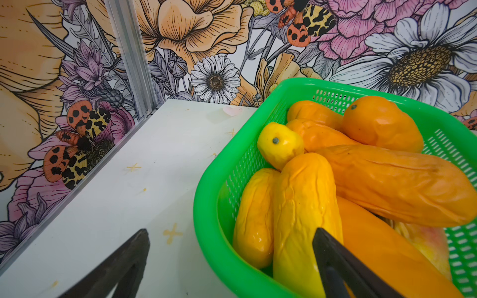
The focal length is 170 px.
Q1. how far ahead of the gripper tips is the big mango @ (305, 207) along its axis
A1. 3.5 cm

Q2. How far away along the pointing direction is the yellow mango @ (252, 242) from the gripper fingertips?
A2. 3.2 cm

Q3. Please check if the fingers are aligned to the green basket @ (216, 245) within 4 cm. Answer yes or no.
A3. yes

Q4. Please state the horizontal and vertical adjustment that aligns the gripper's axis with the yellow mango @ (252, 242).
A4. right 1.7 cm and down 5.1 cm

